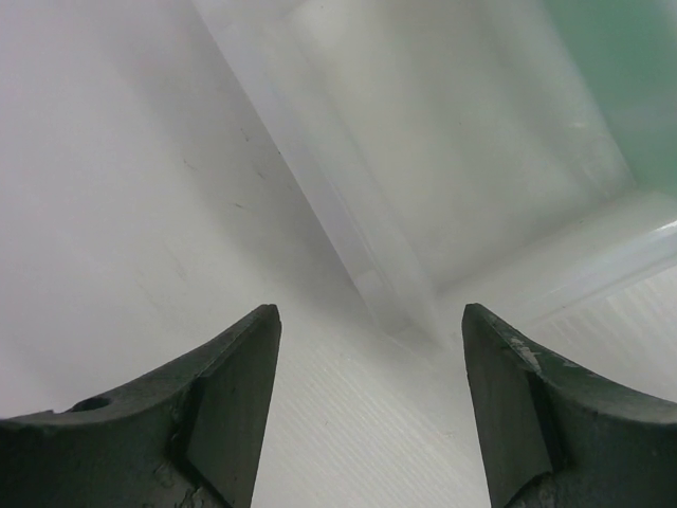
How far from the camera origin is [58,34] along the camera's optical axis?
23.4cm

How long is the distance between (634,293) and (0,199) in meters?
0.323

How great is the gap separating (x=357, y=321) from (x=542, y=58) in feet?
0.475

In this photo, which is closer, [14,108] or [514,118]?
[514,118]

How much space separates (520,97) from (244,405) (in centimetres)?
16.6

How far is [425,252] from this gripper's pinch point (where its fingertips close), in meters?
0.073

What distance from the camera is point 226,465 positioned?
0.097 m

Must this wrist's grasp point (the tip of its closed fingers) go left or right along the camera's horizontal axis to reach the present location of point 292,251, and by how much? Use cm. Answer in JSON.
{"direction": "left", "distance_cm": 3.3}

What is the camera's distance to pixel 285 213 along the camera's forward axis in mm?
224

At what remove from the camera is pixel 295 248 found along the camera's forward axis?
0.226m

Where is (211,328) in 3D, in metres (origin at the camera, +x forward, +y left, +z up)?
(0.245, 0.066, -0.039)

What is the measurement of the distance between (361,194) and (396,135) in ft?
0.101

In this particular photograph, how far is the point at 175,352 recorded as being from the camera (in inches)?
9.92

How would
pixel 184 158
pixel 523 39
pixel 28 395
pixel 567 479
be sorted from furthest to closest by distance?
pixel 28 395 > pixel 184 158 > pixel 523 39 > pixel 567 479

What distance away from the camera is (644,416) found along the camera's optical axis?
5.7 centimetres

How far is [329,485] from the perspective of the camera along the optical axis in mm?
246

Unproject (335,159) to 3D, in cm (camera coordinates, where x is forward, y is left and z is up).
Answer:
(21.4, 0.1, 4.4)

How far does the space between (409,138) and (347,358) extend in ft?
0.366

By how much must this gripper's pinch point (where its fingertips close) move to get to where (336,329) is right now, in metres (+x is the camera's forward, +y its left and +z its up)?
(0.081, 0.011, -0.019)

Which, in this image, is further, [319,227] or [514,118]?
[319,227]

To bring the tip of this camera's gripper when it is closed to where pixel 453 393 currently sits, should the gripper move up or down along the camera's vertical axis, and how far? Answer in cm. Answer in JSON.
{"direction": "down", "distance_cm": 5.0}

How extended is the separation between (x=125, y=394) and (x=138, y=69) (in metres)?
0.193

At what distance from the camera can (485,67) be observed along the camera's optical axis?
0.632 ft

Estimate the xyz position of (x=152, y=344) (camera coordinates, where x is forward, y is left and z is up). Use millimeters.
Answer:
(254, 99, -49)

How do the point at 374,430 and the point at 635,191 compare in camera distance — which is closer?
the point at 635,191

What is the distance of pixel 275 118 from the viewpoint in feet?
0.711

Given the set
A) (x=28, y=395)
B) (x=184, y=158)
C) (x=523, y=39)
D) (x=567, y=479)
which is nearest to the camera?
(x=567, y=479)
